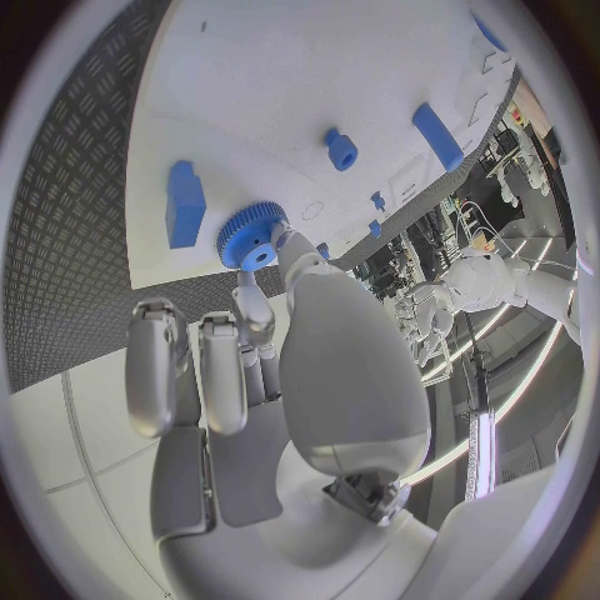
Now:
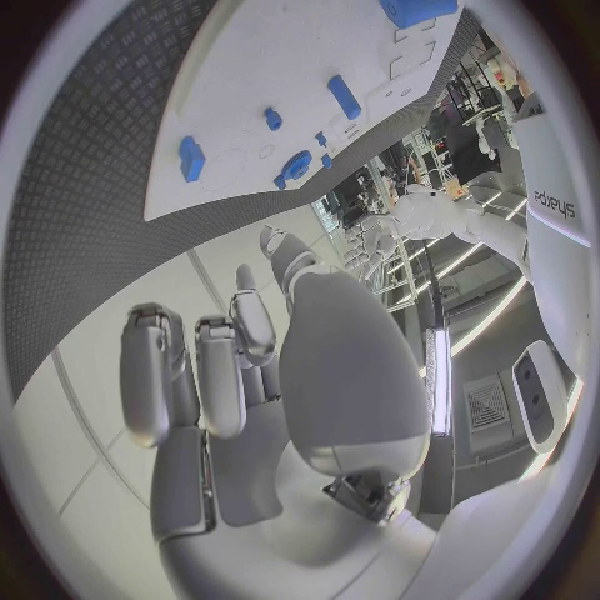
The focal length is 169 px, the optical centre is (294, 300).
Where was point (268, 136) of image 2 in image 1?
[320, 185]
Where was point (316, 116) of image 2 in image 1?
[383, 167]
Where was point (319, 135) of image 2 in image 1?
[375, 196]
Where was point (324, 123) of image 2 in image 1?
[384, 180]
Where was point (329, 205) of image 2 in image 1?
[359, 272]
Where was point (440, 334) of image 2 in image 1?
[484, 416]
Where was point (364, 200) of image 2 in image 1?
[395, 267]
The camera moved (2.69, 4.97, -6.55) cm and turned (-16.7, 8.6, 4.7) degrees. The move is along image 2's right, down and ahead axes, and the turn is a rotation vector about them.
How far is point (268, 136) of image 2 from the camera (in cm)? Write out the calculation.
Same point in image 1: (320, 185)
Lens distortion: too large to triangulate
Depth by eye ≈ 16.6 cm
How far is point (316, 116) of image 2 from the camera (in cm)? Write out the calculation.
Same point in image 1: (383, 167)
Lens distortion: too large to triangulate
Depth by eye ≈ 17.6 cm
